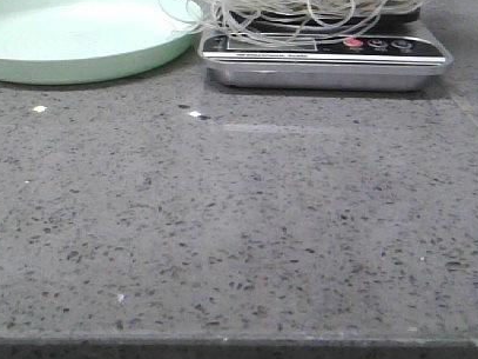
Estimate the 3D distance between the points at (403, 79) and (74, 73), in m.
0.189
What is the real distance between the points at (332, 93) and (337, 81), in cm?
0.7
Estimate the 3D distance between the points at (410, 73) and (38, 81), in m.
0.214
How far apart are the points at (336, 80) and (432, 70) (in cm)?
5.3
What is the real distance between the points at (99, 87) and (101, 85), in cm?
0.2
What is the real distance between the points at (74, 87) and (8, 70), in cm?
3.9
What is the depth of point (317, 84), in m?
0.334
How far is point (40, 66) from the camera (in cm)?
33.2
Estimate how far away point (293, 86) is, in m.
0.337
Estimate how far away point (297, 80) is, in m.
0.336
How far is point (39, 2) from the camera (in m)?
0.485
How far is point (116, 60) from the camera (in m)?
0.343
